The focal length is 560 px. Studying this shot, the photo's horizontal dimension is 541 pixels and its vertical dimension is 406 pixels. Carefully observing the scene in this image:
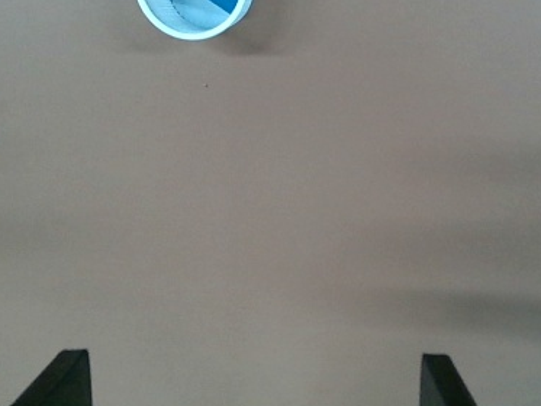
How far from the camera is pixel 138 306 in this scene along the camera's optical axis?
638 mm

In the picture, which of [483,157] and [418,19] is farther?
[483,157]

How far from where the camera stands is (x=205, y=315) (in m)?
0.637

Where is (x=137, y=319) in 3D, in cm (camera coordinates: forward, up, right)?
(64.4, -12.9, -14.8)

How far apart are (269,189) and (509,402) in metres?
0.378

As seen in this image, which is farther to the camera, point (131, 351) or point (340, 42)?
point (131, 351)

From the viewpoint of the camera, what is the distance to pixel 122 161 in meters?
0.584

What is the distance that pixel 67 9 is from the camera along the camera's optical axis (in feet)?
1.761

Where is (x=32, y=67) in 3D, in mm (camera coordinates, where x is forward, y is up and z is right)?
(557, 135, -235)

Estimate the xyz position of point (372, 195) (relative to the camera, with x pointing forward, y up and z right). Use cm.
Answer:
(58.0, 0.9, 10.6)

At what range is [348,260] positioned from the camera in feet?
1.985

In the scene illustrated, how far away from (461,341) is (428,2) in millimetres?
370

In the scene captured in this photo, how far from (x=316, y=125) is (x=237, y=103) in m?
0.082

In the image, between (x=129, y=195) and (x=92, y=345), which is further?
(x=92, y=345)

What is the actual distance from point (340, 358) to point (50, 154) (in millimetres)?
385

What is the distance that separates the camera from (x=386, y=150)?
1.848ft

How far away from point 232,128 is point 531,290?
36.7 cm

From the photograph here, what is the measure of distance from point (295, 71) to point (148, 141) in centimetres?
16.5

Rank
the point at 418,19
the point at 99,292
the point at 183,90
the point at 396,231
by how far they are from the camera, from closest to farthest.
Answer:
the point at 418,19 → the point at 183,90 → the point at 396,231 → the point at 99,292

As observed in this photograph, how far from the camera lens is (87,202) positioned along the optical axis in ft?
1.972

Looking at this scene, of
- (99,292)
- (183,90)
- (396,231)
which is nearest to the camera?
(183,90)

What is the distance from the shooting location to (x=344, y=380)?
654mm

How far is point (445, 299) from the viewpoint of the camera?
0.613m
